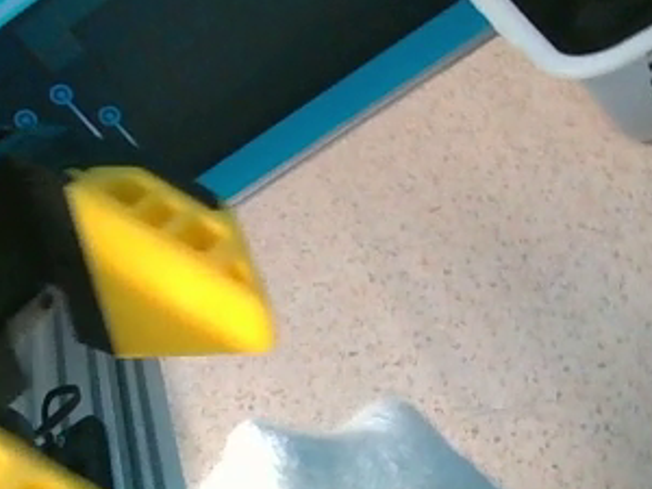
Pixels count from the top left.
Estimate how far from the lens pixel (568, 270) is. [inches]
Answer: 19.6 inches
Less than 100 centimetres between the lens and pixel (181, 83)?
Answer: yep
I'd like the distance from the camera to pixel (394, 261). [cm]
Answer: 57.1 centimetres
